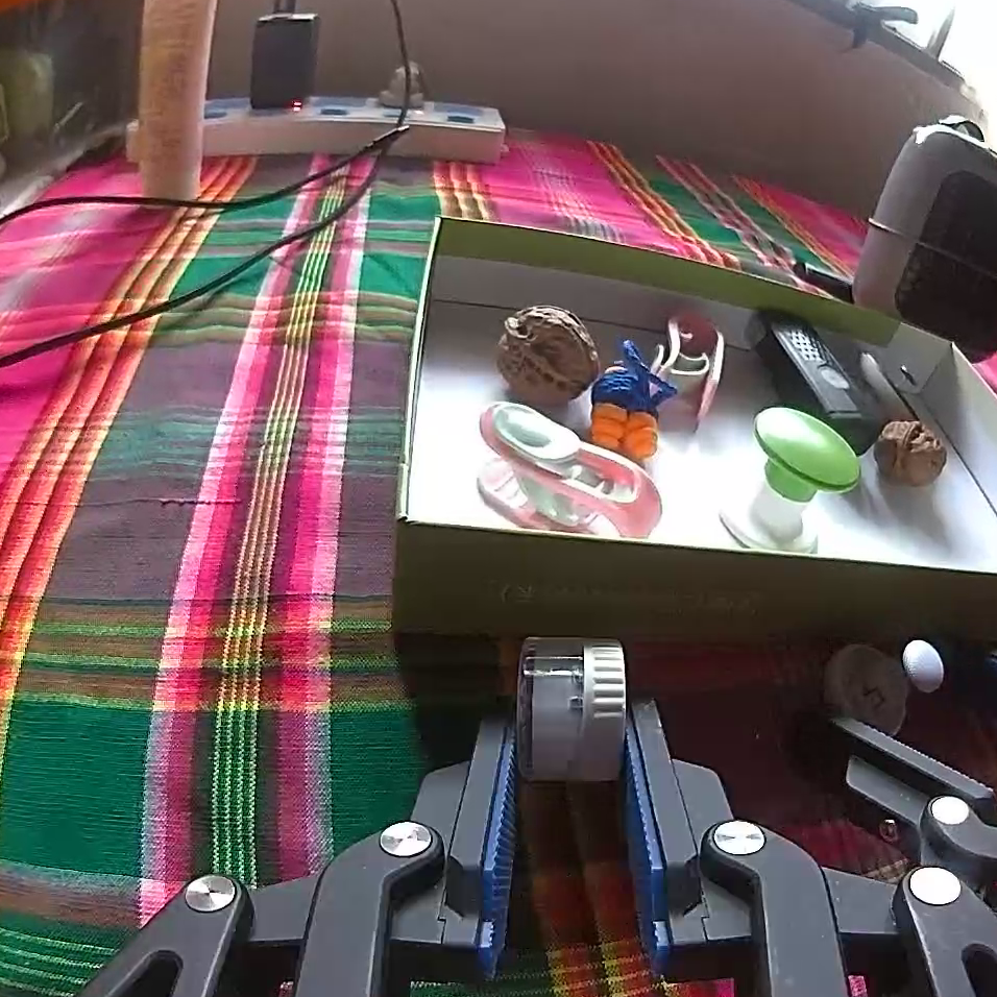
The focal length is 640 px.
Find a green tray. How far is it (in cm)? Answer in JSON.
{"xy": [714, 594], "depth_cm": 13.5}
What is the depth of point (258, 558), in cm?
14.0
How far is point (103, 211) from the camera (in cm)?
23.5
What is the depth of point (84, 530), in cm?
13.0
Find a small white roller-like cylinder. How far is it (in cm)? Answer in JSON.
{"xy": [574, 709], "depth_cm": 10.6}
